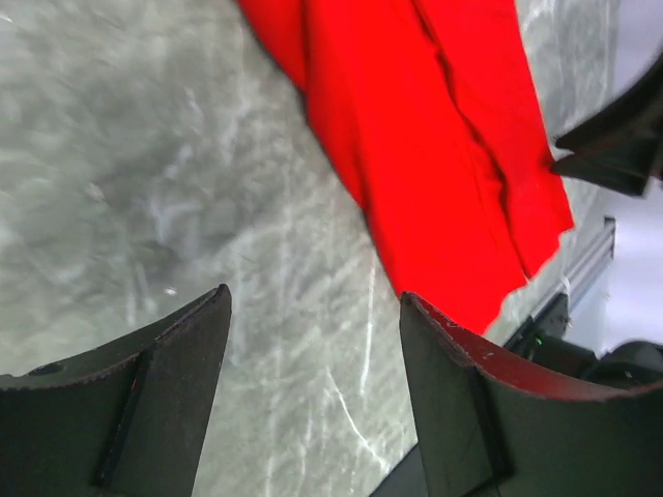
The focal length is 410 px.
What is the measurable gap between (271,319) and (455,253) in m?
0.176

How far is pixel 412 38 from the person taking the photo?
24.6cm

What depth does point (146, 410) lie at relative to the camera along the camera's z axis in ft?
0.276

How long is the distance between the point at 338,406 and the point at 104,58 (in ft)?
0.817

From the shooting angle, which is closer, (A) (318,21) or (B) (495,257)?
(A) (318,21)

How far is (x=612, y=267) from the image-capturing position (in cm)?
66.7

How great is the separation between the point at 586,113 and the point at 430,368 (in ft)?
1.646

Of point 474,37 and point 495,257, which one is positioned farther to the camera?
point 495,257

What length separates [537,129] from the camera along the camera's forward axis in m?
0.374

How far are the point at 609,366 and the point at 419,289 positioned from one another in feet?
0.789

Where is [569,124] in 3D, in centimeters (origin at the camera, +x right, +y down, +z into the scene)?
(26.8, -14.1, 44.9)

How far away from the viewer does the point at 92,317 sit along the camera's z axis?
0.174 meters

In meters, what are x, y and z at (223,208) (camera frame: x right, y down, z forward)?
(-0.053, -0.021, 0.203)

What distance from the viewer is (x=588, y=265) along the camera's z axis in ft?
1.940

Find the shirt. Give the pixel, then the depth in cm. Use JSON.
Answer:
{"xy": [435, 134], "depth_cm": 28.2}

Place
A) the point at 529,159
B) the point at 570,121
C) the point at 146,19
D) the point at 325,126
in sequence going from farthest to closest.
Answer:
the point at 570,121 > the point at 529,159 > the point at 325,126 > the point at 146,19

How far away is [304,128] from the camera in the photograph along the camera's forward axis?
0.224 metres

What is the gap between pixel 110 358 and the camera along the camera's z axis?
82 millimetres
